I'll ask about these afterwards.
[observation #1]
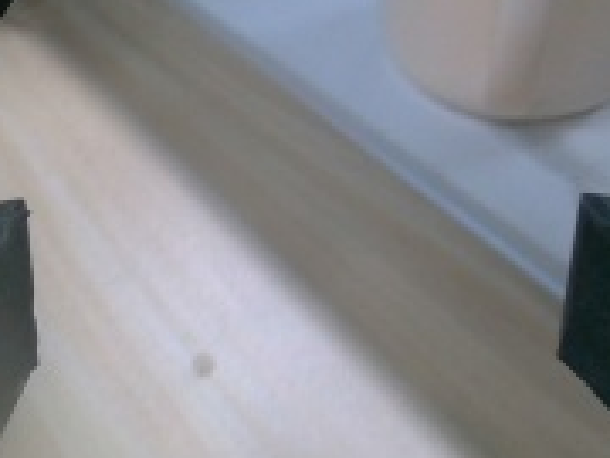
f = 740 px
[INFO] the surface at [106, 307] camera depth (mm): 212
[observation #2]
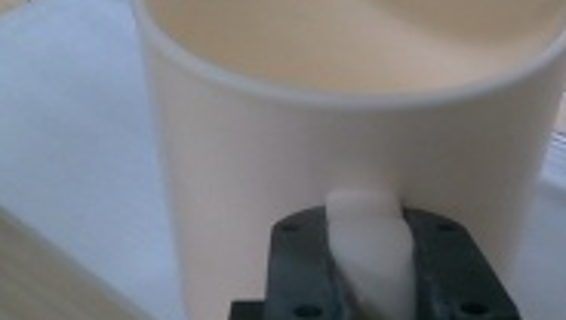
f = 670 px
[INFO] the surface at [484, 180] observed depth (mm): 114
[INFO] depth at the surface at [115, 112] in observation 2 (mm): 279
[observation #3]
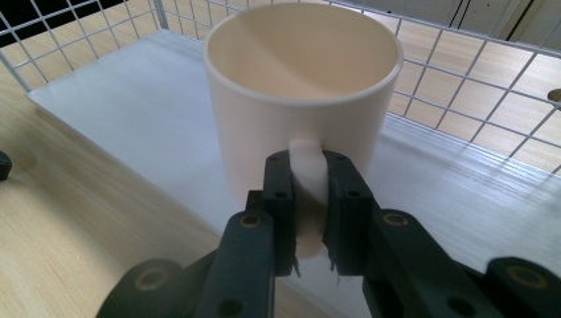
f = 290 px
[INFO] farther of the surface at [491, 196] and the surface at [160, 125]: surface at [160, 125]
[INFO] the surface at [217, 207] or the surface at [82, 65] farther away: surface at [82, 65]
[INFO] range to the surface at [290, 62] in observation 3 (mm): 188
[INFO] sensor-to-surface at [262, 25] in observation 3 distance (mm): 167
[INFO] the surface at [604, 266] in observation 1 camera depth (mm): 94
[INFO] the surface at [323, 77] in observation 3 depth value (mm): 190
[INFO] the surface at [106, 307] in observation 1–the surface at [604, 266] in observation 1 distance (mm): 153
